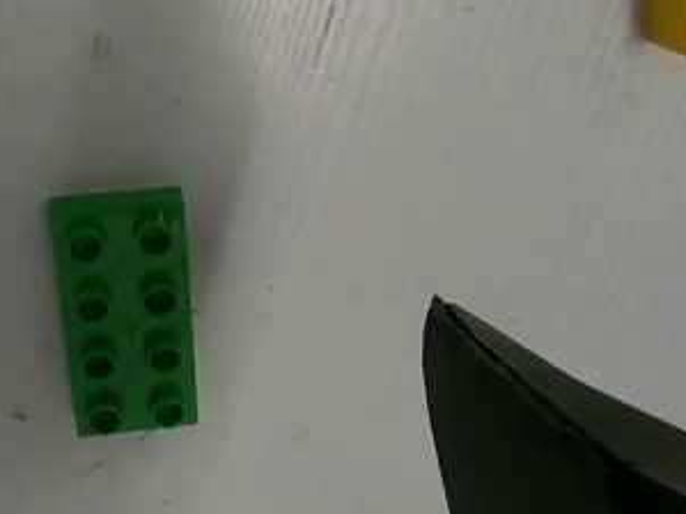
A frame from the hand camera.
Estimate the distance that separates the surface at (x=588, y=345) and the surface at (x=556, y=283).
2.4cm
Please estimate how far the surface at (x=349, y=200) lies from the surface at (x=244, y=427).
7.1cm
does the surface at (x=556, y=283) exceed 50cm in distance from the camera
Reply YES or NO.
NO
